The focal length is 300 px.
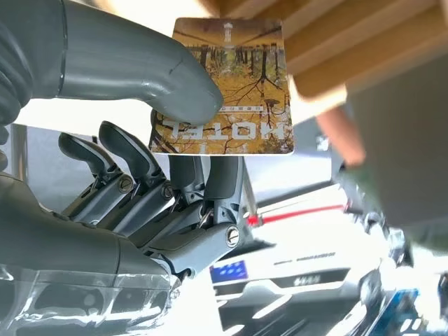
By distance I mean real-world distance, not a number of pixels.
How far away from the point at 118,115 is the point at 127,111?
16 mm

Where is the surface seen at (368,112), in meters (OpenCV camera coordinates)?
(0.124, -0.047, 0.262)

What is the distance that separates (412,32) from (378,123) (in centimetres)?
8.6

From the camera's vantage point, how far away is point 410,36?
0.607 ft

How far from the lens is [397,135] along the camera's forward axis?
244mm

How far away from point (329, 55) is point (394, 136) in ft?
0.30

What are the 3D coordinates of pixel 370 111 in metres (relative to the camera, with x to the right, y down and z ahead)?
(0.125, -0.049, 0.260)

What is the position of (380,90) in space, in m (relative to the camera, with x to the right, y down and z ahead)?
(0.128, -0.063, 0.250)

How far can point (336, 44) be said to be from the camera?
0.613ft

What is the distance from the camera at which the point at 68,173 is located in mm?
2804

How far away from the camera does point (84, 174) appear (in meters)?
2.91

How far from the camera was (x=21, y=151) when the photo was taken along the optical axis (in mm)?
1276

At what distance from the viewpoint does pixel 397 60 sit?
18.8 centimetres

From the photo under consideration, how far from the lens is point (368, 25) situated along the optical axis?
176mm

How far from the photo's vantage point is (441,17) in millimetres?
177
